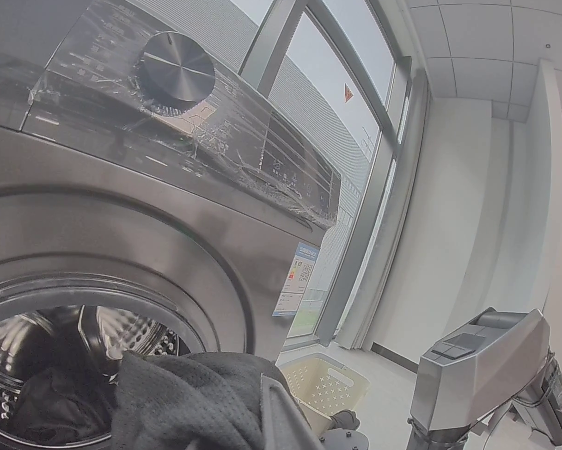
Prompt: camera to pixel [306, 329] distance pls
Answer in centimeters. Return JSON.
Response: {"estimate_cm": 187}

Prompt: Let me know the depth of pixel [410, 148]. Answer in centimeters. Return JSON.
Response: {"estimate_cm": 210}

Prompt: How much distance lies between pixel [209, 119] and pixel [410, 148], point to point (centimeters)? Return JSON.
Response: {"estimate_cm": 237}

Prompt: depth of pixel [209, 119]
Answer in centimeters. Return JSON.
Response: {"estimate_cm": 18}

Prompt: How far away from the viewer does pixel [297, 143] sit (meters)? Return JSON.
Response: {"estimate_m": 0.29}

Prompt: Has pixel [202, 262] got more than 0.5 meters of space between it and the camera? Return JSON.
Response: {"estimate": false}

